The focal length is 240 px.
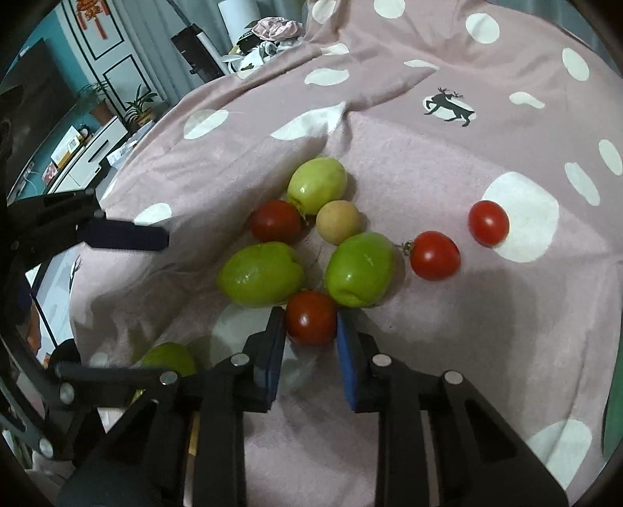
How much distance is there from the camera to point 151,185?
22.7cm

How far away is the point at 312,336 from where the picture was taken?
0.10 meters

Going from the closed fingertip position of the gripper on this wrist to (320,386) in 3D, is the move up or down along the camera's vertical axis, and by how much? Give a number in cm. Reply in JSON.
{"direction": "down", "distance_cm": 2.8}

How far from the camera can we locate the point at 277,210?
5.38 inches

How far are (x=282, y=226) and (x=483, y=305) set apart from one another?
0.12m

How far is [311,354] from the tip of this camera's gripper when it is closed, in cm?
2.1

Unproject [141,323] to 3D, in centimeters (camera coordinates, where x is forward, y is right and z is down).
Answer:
(11.4, -10.4, 4.1)

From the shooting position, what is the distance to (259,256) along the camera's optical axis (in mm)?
116

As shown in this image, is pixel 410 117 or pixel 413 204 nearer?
pixel 413 204

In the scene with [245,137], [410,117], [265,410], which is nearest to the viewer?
[265,410]

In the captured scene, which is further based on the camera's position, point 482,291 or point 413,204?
point 413,204

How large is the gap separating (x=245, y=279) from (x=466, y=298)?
0.12m

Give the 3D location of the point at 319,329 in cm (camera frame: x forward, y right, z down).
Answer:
(10.4, 0.3, 3.3)

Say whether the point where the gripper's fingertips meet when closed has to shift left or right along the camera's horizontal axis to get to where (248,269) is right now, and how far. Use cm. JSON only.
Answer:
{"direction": "left", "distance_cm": 3.3}

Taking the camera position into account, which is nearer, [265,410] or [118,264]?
[265,410]

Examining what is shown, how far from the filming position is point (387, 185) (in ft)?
0.51

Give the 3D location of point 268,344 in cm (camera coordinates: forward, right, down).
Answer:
(8.6, -1.7, 3.4)

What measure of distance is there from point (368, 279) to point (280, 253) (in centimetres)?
4.5

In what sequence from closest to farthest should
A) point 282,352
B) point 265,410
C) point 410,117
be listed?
point 265,410
point 282,352
point 410,117

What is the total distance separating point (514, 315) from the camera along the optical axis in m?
0.10

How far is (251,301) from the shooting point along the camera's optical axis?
0.381 ft

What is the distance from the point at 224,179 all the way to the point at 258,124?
0.347 feet

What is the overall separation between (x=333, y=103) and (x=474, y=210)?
0.640 feet

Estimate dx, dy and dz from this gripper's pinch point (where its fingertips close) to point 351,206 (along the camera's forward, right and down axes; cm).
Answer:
(0.3, 2.0, -6.4)

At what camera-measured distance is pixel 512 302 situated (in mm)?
101

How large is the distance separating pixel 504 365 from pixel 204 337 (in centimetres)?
17.2

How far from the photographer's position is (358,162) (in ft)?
0.55
